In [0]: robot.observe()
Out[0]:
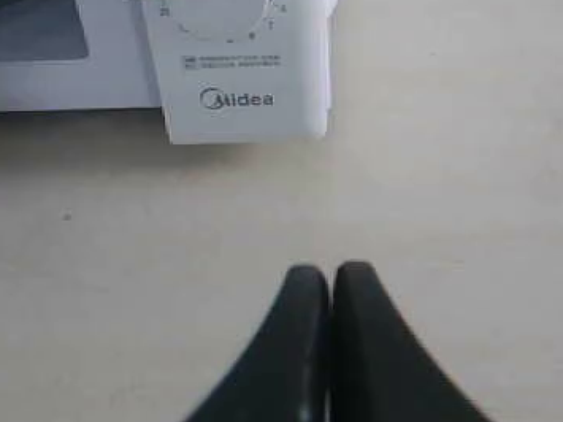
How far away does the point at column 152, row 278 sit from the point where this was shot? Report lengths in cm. 36.2 cm
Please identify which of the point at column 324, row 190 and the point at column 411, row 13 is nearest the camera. The point at column 324, row 190
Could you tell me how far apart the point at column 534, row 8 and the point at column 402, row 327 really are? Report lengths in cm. 46.0 cm
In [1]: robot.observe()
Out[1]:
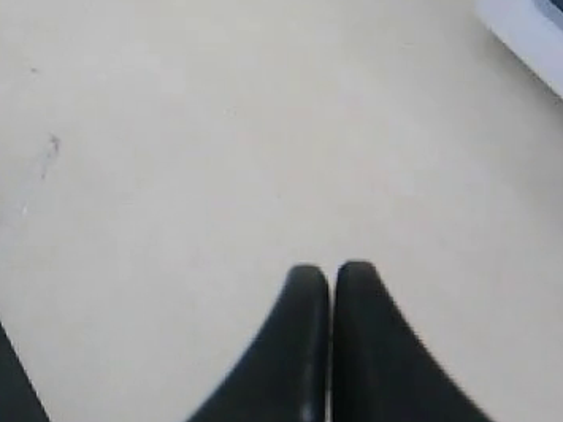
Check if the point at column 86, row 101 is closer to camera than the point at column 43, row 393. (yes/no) No
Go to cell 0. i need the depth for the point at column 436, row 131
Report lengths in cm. 42.1 cm
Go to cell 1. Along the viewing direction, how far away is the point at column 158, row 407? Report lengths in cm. 47.8 cm
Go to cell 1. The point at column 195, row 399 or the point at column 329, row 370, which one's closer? The point at column 329, row 370
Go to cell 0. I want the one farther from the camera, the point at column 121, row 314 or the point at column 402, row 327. The point at column 121, row 314
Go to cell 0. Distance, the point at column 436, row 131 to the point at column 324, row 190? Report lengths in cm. 7.7 cm
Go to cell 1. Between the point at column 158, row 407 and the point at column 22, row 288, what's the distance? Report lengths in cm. 13.1 cm
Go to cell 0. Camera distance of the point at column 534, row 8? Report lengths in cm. 50.5 cm
